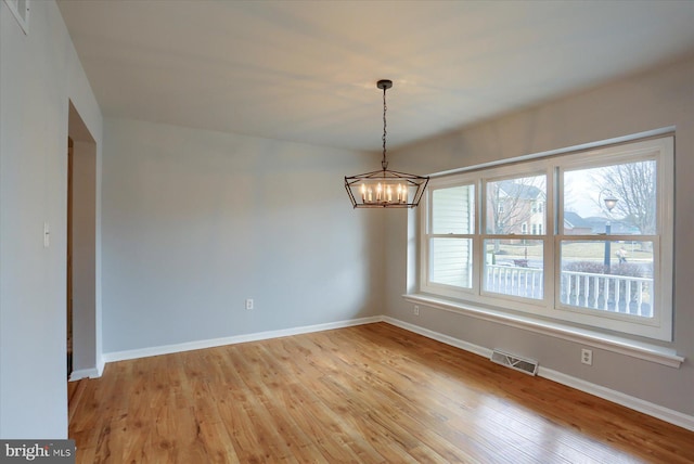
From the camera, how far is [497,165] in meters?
4.05

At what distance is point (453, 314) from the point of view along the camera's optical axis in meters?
4.32

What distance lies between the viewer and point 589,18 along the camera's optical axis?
2020 millimetres

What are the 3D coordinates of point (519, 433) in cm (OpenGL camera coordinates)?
(118, -137, -245)

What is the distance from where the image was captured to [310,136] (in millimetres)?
4484

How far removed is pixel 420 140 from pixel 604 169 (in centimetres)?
211

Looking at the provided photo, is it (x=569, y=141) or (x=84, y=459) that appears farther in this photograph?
(x=569, y=141)

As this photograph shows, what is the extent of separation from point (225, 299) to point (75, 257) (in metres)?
1.57

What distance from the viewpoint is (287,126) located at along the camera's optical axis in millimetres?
4059

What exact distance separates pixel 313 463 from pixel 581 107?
3438 millimetres

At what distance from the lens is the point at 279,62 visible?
2543 millimetres

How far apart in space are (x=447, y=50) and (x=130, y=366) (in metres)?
4.02

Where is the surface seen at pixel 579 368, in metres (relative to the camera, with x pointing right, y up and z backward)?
(2.00, -1.17, -3.09)

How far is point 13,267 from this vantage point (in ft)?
4.33

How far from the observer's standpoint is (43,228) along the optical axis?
5.62 feet

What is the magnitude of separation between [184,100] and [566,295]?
402cm

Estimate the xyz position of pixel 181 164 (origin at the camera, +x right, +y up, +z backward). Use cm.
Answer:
(-188, 77, -408)

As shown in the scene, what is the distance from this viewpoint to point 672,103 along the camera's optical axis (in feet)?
8.47

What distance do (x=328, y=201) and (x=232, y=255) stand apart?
1.49m

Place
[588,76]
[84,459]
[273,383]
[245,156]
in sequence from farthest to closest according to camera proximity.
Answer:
[245,156], [273,383], [588,76], [84,459]

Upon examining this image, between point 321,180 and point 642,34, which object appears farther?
point 321,180

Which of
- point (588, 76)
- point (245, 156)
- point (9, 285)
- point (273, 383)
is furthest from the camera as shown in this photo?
point (245, 156)

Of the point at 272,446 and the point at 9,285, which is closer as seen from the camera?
the point at 9,285
